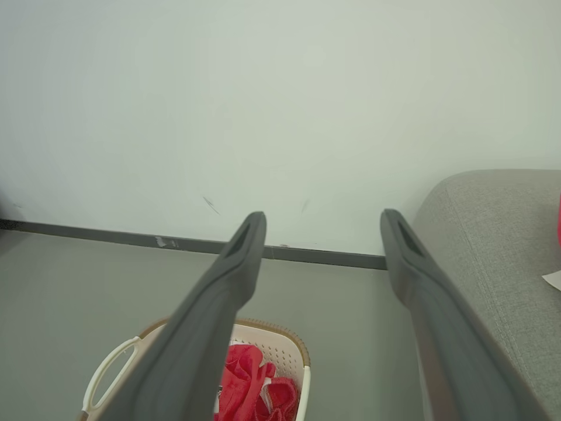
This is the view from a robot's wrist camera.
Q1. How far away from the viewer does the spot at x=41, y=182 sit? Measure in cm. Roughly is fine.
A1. 89 centimetres

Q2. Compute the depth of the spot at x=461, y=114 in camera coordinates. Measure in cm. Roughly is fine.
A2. 48 centimetres

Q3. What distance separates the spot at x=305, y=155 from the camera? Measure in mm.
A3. 612 millimetres

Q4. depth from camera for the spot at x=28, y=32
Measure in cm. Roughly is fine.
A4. 64 centimetres

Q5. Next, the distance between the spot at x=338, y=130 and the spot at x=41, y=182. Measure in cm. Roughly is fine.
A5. 89 centimetres

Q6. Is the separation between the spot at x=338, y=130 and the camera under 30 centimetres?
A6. no

